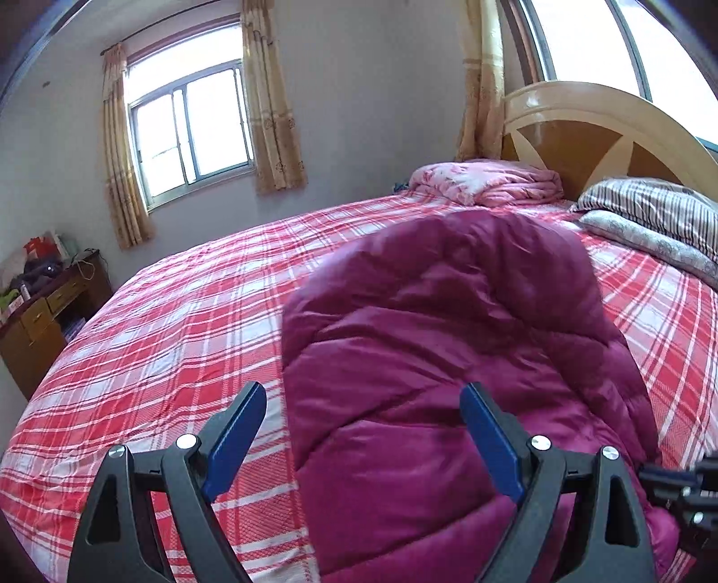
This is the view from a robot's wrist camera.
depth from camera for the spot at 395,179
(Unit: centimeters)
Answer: 208.0 centimeters.
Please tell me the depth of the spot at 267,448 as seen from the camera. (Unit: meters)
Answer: 0.209 meters.
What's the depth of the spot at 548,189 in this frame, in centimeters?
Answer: 86.2 centimeters.
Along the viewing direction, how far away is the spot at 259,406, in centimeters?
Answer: 10.6 centimeters.
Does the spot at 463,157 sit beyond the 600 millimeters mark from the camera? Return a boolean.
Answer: True
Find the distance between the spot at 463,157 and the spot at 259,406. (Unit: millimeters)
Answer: 1593 millimeters.
